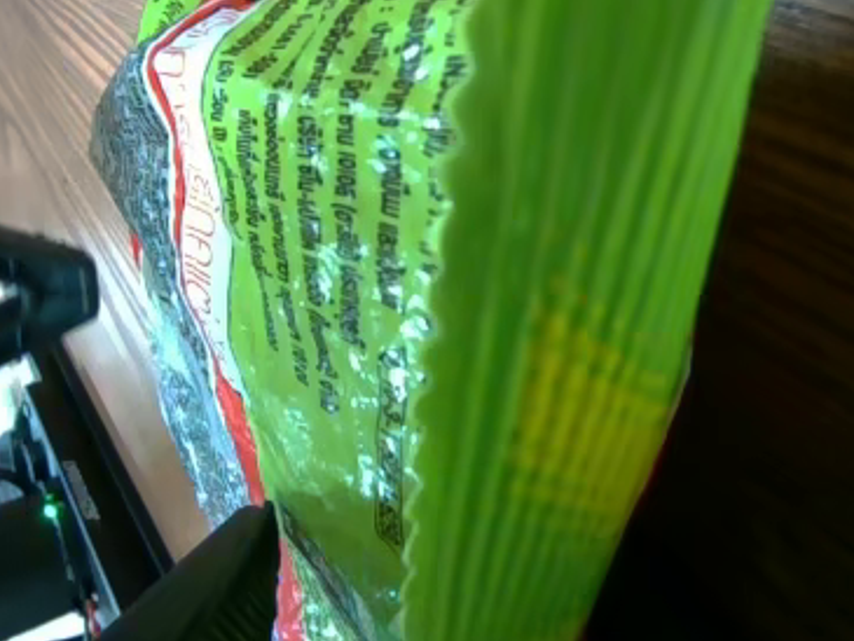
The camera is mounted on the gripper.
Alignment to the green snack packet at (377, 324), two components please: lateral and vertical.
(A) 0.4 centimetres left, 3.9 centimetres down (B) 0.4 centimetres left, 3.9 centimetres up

(B) 0.4 centimetres left, 3.9 centimetres up

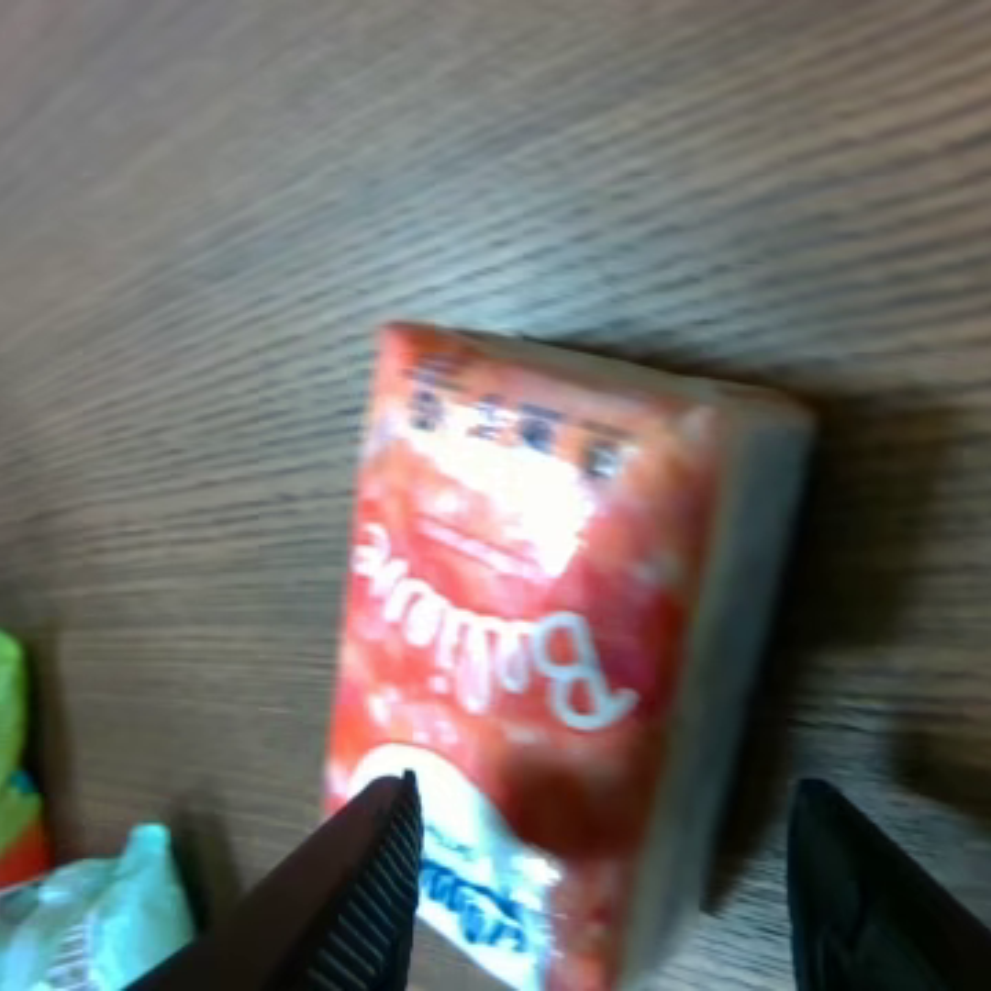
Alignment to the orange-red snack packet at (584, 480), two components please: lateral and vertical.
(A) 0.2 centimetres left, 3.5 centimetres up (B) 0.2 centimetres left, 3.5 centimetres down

(A) 0.2 centimetres left, 3.5 centimetres up

